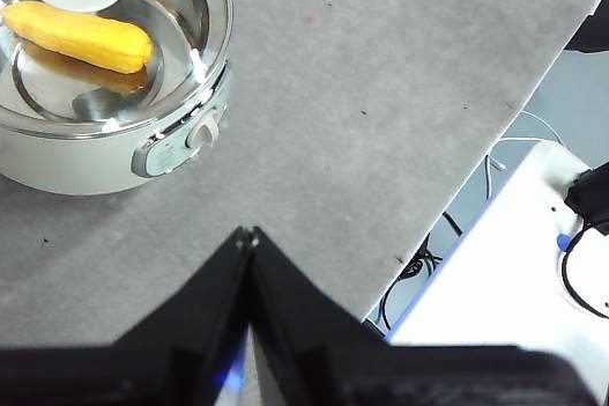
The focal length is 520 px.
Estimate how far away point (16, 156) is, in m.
0.398
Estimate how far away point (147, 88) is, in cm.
51.1
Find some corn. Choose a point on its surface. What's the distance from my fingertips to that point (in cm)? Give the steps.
Where the fingertips would meet: at (247, 244), depth ~ 13.3 cm
Corn: at (117, 45), depth ~ 46.3 cm
Ahead = object depth - fingertip depth = 46.3 - 13.3 = 33.0 cm
Right of the fingertips ~ -11.5 cm
Down from the fingertips ~ -10.9 cm
Distance = sqrt(ahead**2 + right**2 + down**2) = sqrt(33.0**2 + (-11.5)**2 + (-10.9)**2) = 36.6 cm
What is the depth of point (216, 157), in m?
0.527
